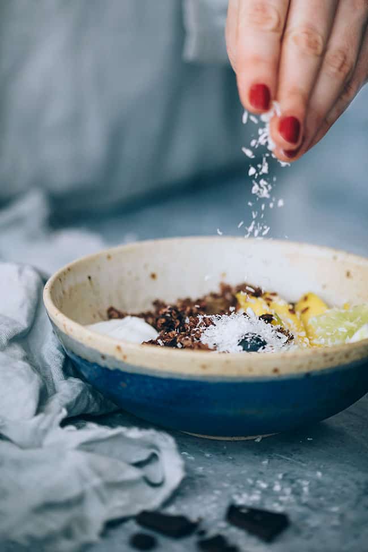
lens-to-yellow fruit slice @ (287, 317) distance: 48.6 cm
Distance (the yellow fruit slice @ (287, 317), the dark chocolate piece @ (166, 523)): 14.0 cm
